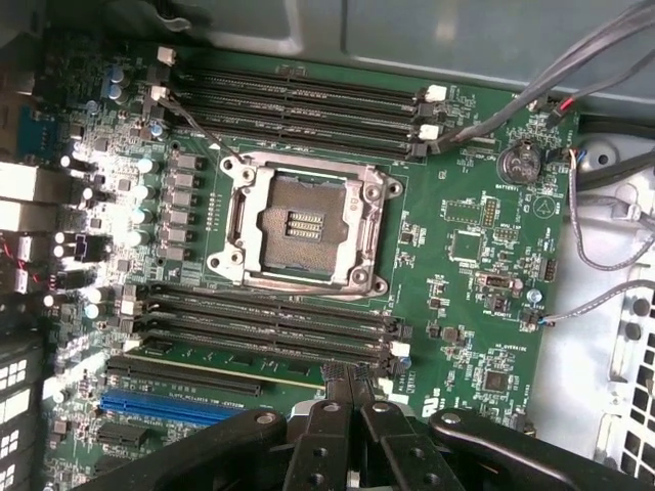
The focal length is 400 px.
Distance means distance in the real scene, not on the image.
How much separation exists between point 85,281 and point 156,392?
7.7 cm

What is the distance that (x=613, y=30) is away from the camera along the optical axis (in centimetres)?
13.2

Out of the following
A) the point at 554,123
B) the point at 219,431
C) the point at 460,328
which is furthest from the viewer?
the point at 460,328

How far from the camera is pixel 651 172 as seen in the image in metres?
0.240

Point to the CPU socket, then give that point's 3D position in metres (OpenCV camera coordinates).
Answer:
(303, 228), at (-0.013, -0.012, 0.225)

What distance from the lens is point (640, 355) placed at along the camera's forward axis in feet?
0.766

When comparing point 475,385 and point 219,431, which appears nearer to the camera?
point 219,431

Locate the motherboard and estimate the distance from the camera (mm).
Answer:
[461,246], 225 mm

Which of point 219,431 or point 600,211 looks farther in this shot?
point 600,211

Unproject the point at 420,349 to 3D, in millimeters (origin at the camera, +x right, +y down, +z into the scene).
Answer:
(53, 56, 229)

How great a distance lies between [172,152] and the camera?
228 millimetres

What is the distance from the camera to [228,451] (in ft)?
0.281

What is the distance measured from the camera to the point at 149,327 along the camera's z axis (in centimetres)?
22.5

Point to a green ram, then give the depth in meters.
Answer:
[220,356], 0.218 meters

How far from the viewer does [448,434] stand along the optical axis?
93mm

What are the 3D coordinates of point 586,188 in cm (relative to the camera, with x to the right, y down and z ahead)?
(15.2, -3.6, 23.3)

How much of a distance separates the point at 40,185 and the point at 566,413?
0.328 m

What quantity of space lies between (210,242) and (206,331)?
5.1cm

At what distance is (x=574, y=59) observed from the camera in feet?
0.456

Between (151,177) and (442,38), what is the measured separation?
169 millimetres
